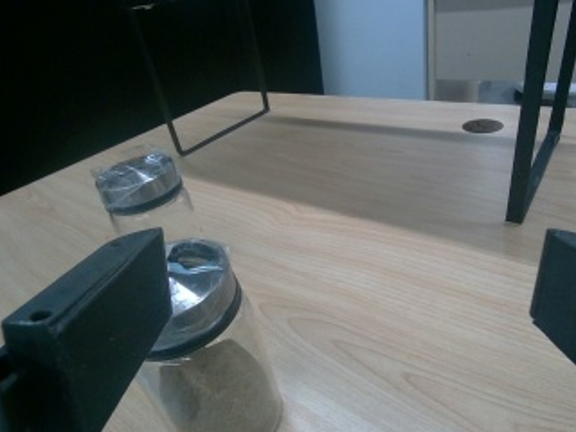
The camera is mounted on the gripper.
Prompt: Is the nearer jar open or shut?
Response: Shut

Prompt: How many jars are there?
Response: Two

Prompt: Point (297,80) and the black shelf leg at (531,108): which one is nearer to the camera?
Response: The black shelf leg at (531,108)

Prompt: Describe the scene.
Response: Two dark gripper fingers reach over a light wood-grain table. Two clear jars with shiny silver lids stand on the left, the nearer one holding something brownish. Behind them, black metal frames rest on the table, with a dark area at the back left and a pale surface beyond.

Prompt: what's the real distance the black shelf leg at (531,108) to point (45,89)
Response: 120.2 cm

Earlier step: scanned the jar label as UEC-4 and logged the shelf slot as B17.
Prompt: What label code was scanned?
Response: The scanned label code was UEC-4.

